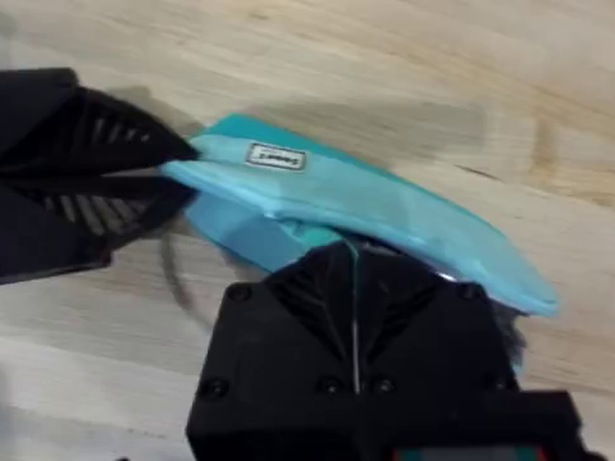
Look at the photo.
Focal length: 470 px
[request] Distance of point (91, 132) from the lens?
[reply] About 21.9 cm from the camera.
[request] From the camera, how far is point (566, 320)?
[reply] Somewhere near 32.5 cm.
[request] Can you see whether point (605, 373) or point (332, 174) is farther from the camera?
[reply] Looks like point (605, 373).
[request] Quick check: how far is point (151, 258) from point (91, 132)?
[reply] Roughly 11.1 cm.
[request] Please tell me the depth of point (151, 258) as seen from the camera.
[reply] Roughly 31.2 cm.
[request] How much distance lies between point (223, 109) and point (605, 373), point to point?
[reply] Best guess: 33.1 cm.
